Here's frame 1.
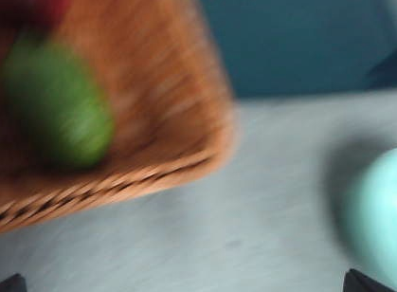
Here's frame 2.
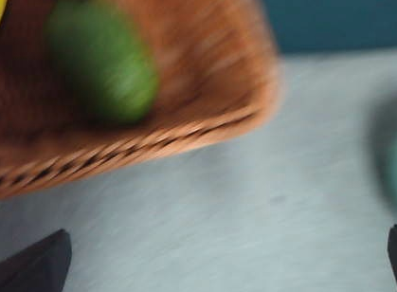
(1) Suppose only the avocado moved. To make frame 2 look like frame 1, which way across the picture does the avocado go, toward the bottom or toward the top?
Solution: toward the bottom
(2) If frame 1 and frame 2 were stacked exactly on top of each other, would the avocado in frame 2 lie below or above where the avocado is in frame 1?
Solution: above
